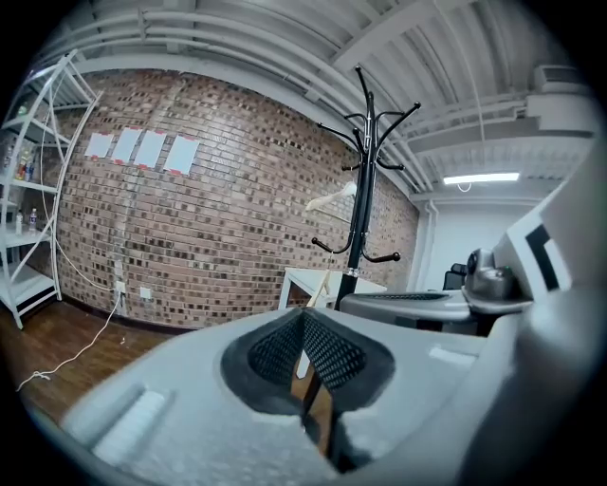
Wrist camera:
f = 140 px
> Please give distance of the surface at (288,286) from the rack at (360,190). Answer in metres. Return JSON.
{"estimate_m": 1.05}
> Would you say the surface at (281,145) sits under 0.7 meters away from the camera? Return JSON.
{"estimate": false}
